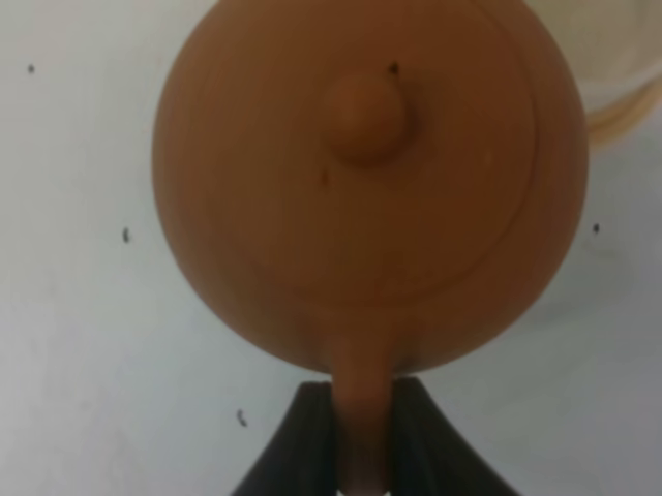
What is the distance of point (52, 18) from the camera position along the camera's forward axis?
20.6 centimetres

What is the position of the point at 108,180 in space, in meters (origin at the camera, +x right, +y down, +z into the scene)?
(-0.072, -0.023, 0.203)

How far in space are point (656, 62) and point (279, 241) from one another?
0.121 m

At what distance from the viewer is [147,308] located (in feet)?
0.662

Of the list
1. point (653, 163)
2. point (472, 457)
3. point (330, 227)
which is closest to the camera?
point (472, 457)

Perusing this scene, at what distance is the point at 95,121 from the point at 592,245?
0.163m

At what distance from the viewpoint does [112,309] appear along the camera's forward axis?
0.664 feet

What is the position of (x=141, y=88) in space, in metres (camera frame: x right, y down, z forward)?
(-0.061, -0.053, 0.204)

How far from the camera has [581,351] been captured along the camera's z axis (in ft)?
0.642

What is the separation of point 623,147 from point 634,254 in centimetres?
3.4

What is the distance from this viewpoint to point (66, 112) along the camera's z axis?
0.672 feet

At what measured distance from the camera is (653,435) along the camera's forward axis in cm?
19.4

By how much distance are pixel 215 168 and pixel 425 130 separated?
1.68 inches

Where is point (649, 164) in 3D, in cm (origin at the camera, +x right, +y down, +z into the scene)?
(10.0, -2.7, 19.6)

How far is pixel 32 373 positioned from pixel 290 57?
141mm

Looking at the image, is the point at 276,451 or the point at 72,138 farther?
the point at 72,138

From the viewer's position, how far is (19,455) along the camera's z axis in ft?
0.664

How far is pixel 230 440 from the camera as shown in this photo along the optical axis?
0.200 metres

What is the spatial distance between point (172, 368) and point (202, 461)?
0.102 feet

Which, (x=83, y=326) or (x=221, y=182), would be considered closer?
(x=221, y=182)

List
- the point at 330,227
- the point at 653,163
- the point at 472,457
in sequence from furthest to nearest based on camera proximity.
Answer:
1. the point at 653,163
2. the point at 330,227
3. the point at 472,457

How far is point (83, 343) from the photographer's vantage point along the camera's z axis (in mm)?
203
